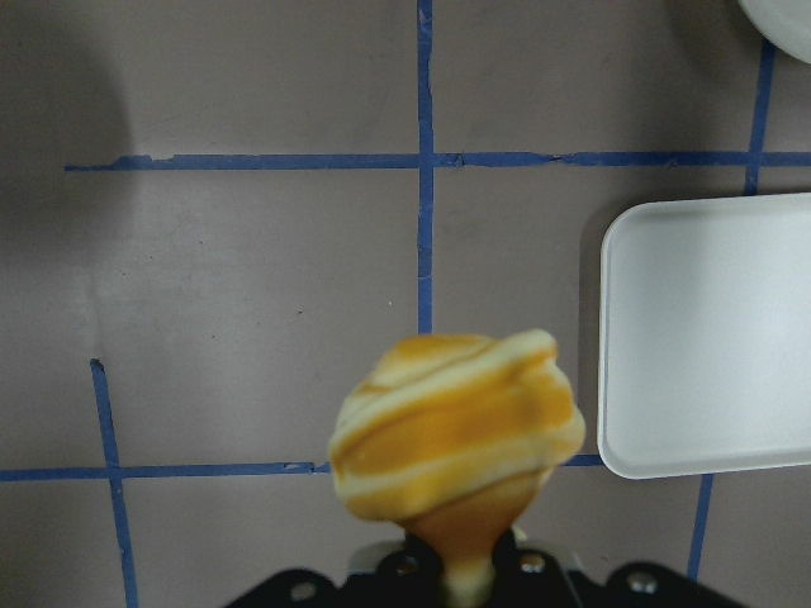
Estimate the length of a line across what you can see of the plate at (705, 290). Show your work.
True span ≈ 22.2 cm
Edge pixels: (704, 199), (704, 471)
Span in pixels = 471 − 199 = 272 px
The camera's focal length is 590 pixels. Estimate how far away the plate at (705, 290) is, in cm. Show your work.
Distance = focal length × true span ÷ span in pixels = 590 × 22.2 ÷ 272 = 48.2 cm
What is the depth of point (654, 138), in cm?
41.6
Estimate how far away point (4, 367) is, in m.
0.44
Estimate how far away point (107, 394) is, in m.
0.45
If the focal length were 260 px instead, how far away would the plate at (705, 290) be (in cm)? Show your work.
Distance = focal length × true span ÷ span in pixels = 260 × 22.2 ÷ 272 = 21.2 cm
